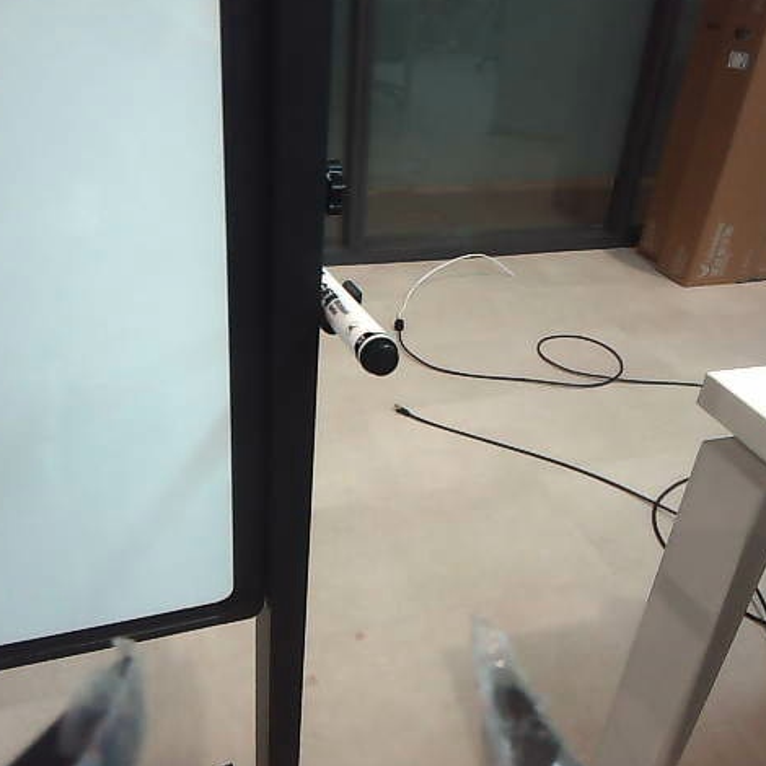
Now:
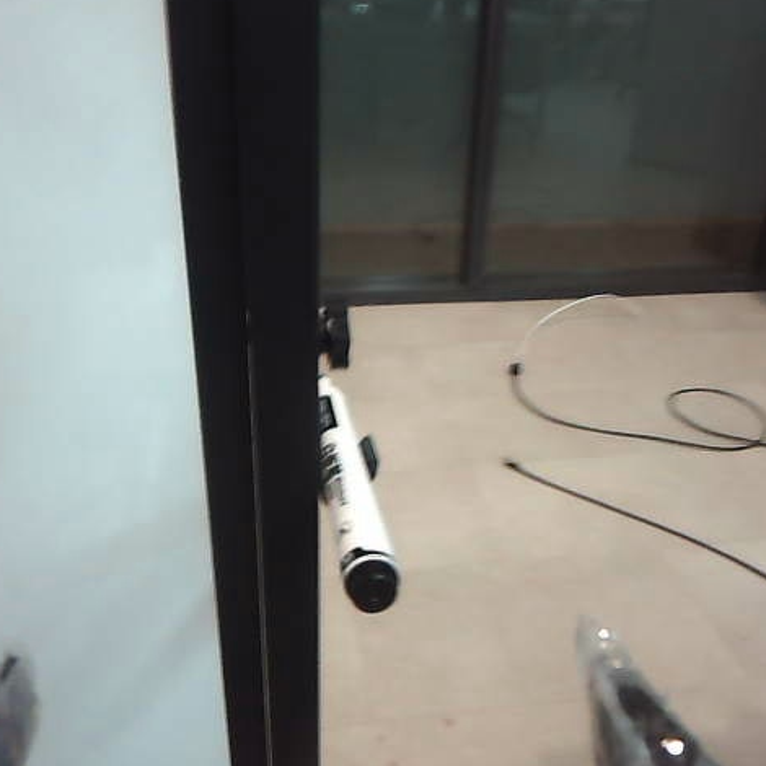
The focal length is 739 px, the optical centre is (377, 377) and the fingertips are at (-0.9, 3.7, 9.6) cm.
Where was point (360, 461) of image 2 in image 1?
[347, 294]
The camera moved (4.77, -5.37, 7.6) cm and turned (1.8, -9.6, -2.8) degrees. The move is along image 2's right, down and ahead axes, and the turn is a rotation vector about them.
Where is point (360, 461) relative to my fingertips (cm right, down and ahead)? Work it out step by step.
In image 1: (347, 294)
Lens distortion: small
Corrected for the turn = (347, 294) rotated by (-1.8, 9.6, 2.8) degrees = (475, 319)
Shift in y = 319 - 461 = -142 px
Pixels from centre = 319 - 377 = -58 px
Depth = (focal length × move down - pixels from centre × move ahead) / shift = (739 × (-5.37) - (-58) × 7.6) / (-142) = (-3968.43 - (-440.8)) / (-142) = -3527.63 / (-142) = 24.8 cm
Right of the camera = (x - centre x) × depth / focal length = (360 - 377) × 24.8 / 739 = -0.6 cm
Down from the camera = (y - centre y) × depth / focal length = (461 - 377) × 24.8 / 739 = 2.8 cm
Offset = (right, down, depth) - fingertips = (-0.6, 2.8, 24.8) - (-0.9, 3.7, 9.6) = (0.3, -0.9, 15.2) cm
Would closing now pinch that exact spot? no
